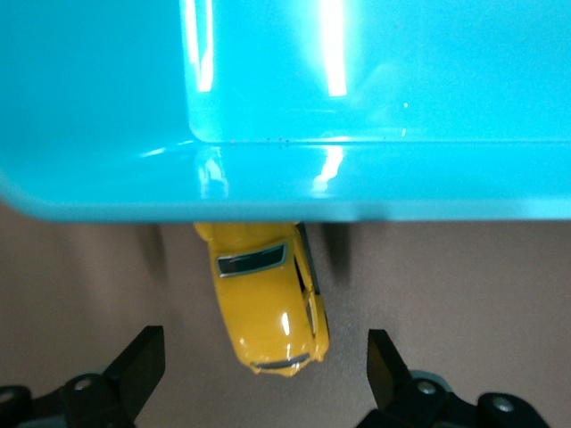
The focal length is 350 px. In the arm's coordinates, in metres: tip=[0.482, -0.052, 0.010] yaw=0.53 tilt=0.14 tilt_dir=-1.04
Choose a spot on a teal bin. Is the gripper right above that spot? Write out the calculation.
Teal bin: pixel (149, 111)
Going straight down, the gripper lands at: (266, 348)
Offset right in the image ~ -0.035 m
Offset up in the image ~ 0.108 m
Image right, in the arm's axes = (cos(yaw), sin(yaw)) = (cos(0.53), sin(0.53)) = (0.863, 0.506)
Image up, in the arm's axes = (-sin(yaw), cos(yaw)) = (-0.506, 0.863)
Move = offset right * image right + offset up * image up = -0.035 * (0.863, 0.506) + 0.108 * (-0.506, 0.863) = (-0.085, 0.075) m
Goal = tip + move = (0.482, -0.052) + (-0.085, 0.075) = (0.397, 0.023) m
Distance to move = sqrt((-0.085)**2 + 0.075**2) = 0.113 m
Lined up (within 0.02 m)? 0.113 >= 0.02, so no
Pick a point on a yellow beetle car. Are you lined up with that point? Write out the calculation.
Yellow beetle car: pixel (270, 302)
Going straight down, the gripper lands at: (266, 348)
Offset right in the image ~ 0.004 m
Offset up in the image ~ 0.030 m
Image right, in the arm's axes = (cos(yaw), sin(yaw)) = (cos(0.53), sin(0.53)) = (0.863, 0.506)
Image up, in the arm's axes = (-sin(yaw), cos(yaw)) = (-0.506, 0.863)
Move = offset right * image right + offset up * image up = 0.004 * (0.863, 0.506) + 0.030 * (-0.506, 0.863) = (-0.012, 0.028) m
Goal = tip + move = (0.482, -0.052) + (-0.012, 0.028) = (0.470, -0.024) m
Distance to move = sqrt((-0.012)**2 + 0.028**2) = 0.030 m
Lined up (within 0.02 m)? 0.030 >= 0.02, so no
